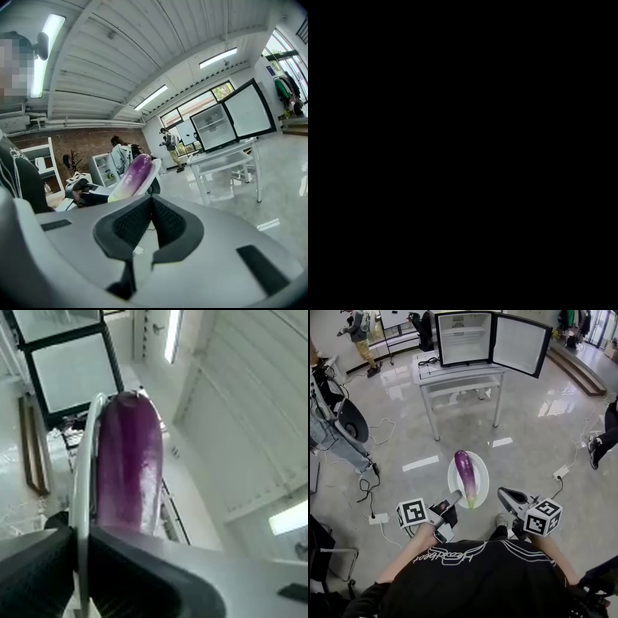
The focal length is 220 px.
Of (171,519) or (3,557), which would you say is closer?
(3,557)

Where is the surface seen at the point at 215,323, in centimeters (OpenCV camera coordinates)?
(88.6, -171.2, 257.0)

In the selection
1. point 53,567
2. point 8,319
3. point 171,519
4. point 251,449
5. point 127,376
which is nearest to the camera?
point 53,567

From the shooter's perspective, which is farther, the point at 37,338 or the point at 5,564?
the point at 37,338

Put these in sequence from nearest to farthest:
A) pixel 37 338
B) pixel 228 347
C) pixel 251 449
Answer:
1. pixel 37 338
2. pixel 228 347
3. pixel 251 449

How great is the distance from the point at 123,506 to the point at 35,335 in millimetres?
1194

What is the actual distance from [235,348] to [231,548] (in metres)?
2.960

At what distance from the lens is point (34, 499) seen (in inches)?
119.24

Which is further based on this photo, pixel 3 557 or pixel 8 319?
pixel 8 319

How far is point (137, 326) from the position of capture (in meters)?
4.223

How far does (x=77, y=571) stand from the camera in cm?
10.3

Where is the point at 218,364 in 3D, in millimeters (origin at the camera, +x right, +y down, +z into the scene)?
(927, -1290, 2908)

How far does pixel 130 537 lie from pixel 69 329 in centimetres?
119.9

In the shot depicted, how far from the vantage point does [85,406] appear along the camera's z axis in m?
1.107

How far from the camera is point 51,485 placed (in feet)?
11.158

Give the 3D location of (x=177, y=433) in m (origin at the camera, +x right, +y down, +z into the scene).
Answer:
(0.471, -0.598, 4.514)

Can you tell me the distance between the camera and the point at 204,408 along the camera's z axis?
11.908 feet

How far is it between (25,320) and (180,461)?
386.4 centimetres

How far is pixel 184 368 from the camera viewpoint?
3639 millimetres

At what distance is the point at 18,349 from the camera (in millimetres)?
885

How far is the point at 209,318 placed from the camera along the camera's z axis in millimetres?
2456

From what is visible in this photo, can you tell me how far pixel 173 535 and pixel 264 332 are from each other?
9.118 ft

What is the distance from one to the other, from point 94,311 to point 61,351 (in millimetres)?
293
